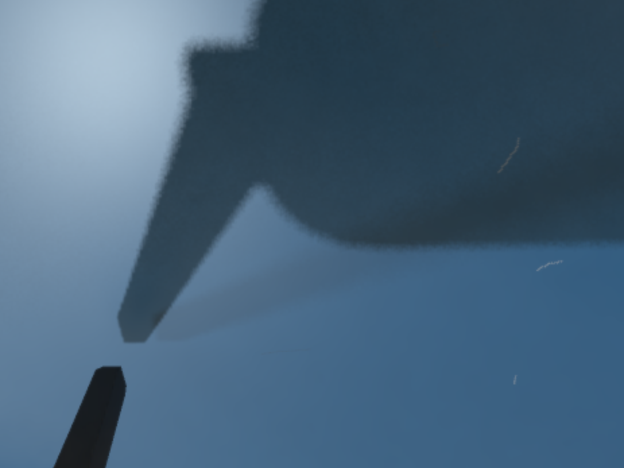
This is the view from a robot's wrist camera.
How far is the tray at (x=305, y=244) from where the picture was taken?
0.122 m or so.
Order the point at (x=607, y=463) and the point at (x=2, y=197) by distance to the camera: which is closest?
The point at (x=2, y=197) is closer to the camera.
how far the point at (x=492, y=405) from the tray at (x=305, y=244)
I'd say 0.061 m.
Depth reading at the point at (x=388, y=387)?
The point at (x=388, y=387) sits about 0.147 m away.
